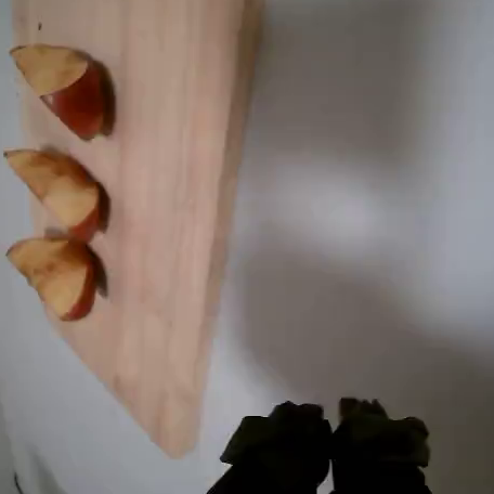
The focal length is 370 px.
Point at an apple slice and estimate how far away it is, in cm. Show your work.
Position in the image: (57, 267)
Edges: (35, 238), (92, 308)
Size in the image = √((92 − 35)² + (308 − 238)²) = 90 px
Physical size ≈ 3.8 cm
Depth = focal length × physical size ÷ size in the image = 370 × 3.8 ÷ 90 = 15.6 cm
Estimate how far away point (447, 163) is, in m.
0.07
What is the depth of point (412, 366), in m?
0.09
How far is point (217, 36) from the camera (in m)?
0.09
